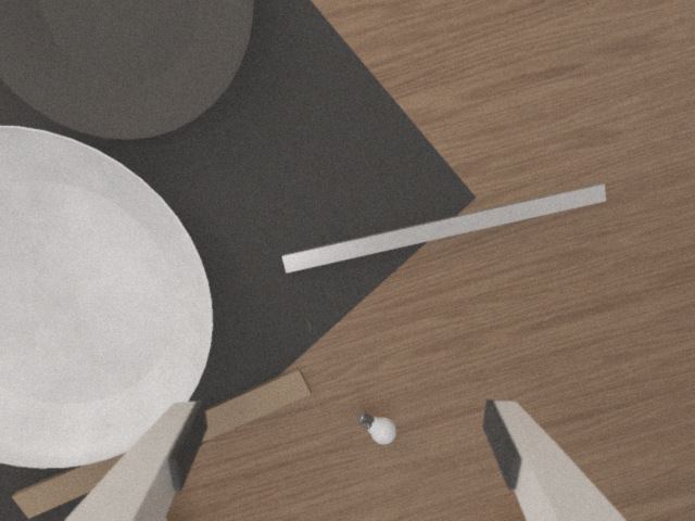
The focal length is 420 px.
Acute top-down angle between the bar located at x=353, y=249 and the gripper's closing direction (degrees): 12°
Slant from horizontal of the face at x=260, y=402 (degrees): 0°
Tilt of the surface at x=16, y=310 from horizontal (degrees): 0°
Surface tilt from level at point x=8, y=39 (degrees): 23°
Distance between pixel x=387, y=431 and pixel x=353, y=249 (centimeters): 16 cm
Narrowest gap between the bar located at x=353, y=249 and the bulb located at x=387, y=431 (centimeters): 14 cm
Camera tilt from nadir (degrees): 13°
